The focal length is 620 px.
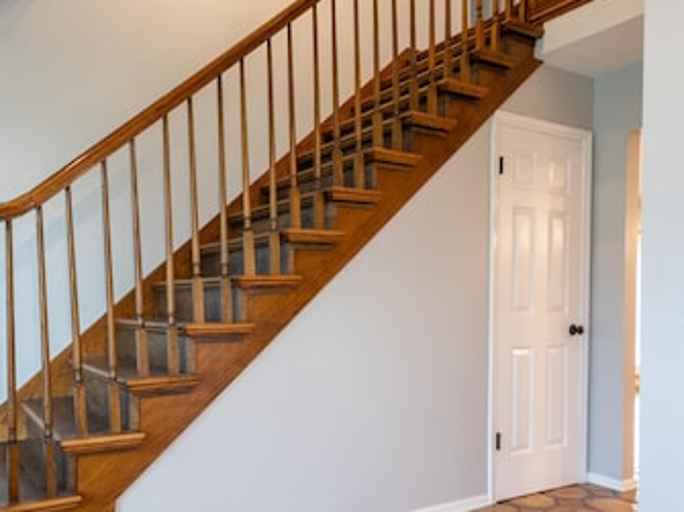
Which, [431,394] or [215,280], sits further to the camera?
[431,394]

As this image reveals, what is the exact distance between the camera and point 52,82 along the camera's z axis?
2.91 m

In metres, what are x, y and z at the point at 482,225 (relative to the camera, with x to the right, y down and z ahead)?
(0.67, -0.14, 3.20)

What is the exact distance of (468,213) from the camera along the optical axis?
3.14 m

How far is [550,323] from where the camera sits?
11.5 ft

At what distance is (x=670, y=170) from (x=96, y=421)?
205 cm

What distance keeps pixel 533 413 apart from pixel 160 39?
2.77 m

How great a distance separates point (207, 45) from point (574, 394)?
9.11 ft

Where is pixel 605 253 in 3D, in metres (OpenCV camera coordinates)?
(1.44, 0.01, 3.68)

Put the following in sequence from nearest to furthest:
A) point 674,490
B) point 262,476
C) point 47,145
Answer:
point 674,490 → point 262,476 → point 47,145

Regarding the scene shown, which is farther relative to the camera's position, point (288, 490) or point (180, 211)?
point (180, 211)

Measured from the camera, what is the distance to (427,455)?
9.65 ft

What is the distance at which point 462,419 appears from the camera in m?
3.09

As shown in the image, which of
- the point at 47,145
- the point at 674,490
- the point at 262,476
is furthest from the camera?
the point at 47,145

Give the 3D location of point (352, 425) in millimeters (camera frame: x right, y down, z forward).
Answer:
(38, 740, 2680)

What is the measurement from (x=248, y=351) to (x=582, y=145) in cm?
236

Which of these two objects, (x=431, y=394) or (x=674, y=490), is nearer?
(x=674, y=490)

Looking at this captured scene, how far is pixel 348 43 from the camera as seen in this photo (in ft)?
13.0

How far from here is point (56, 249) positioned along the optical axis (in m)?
2.82

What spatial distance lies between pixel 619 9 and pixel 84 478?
9.76 ft

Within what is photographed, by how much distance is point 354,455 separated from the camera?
2.69 m

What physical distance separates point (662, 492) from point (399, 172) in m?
1.61

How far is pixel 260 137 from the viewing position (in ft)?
11.7
